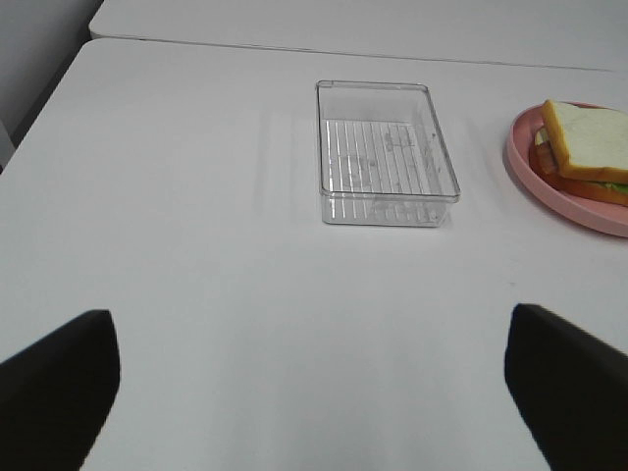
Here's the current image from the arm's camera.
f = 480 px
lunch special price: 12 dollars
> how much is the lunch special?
12 dollars
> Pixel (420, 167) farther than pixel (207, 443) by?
Around 21.8 cm.
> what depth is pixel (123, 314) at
Around 39.5 cm.
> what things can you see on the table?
a wire rack, a pink plate and a sandwich
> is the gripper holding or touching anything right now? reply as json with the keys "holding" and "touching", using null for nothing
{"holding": null, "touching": null}
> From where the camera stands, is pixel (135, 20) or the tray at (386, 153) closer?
The tray at (386, 153).
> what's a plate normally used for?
serving food
